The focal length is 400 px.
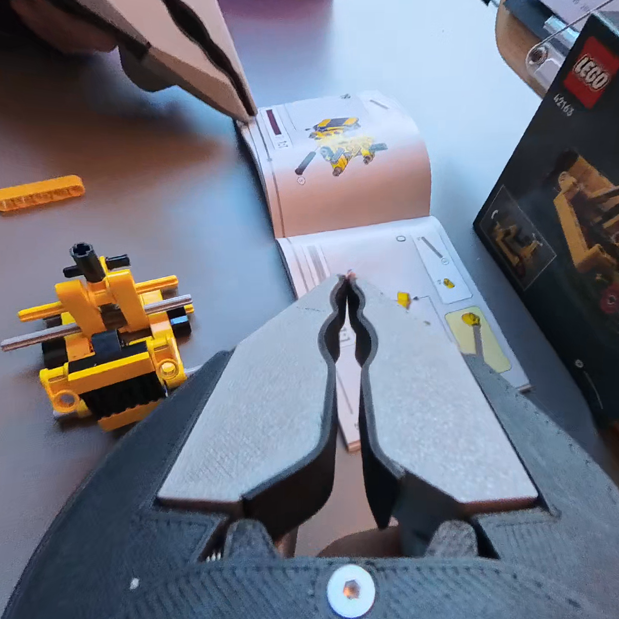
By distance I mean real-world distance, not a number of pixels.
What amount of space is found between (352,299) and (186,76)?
0.602 feet

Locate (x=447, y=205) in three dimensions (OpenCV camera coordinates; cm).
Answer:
(9.5, -7.0, 25.9)

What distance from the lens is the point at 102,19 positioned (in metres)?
0.206

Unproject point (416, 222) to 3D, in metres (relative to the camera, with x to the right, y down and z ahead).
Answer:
(0.068, -0.054, 0.241)

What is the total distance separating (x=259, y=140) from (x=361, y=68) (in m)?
0.151

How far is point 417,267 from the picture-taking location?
0.223 m

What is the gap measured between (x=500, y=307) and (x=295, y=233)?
12.5cm

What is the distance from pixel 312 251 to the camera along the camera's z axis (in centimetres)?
22.1

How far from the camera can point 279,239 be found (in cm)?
22.8

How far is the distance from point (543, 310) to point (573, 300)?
22 mm

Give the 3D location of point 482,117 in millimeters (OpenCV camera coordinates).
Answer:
(147, -159, 319)

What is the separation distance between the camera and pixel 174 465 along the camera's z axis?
0.072 meters

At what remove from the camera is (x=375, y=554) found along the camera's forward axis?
5.95 inches

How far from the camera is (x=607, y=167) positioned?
0.156 metres

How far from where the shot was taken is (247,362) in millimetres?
95

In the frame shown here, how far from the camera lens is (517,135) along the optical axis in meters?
0.313
